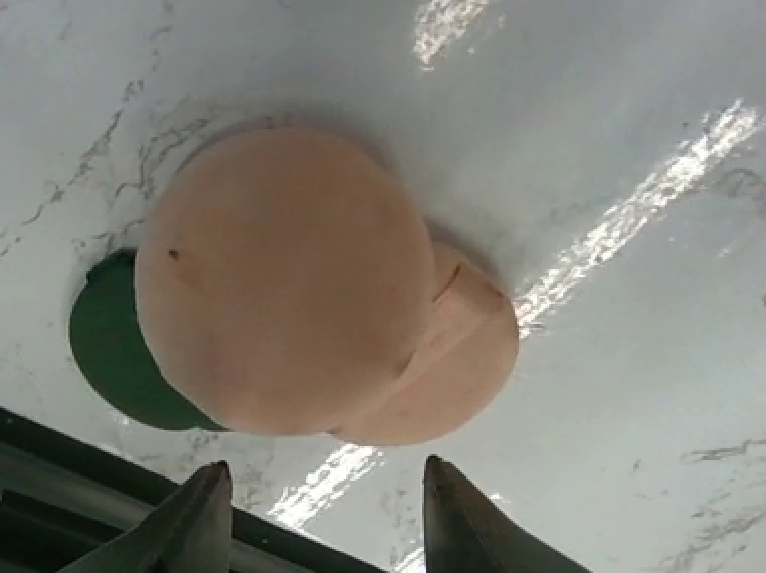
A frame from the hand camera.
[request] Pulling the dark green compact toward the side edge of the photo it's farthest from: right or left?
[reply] right
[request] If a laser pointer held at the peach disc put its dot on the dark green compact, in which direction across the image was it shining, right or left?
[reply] left
